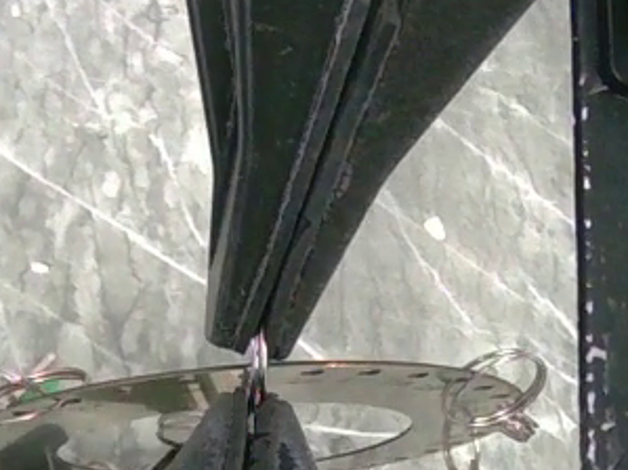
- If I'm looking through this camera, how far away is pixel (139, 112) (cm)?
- 34.0 cm
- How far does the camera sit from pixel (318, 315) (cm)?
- 34.0 cm
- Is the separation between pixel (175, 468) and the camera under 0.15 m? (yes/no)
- yes
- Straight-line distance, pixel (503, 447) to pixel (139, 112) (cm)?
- 19.0 cm
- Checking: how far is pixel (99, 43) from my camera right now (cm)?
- 34.5 cm
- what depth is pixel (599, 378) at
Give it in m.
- 0.385 m
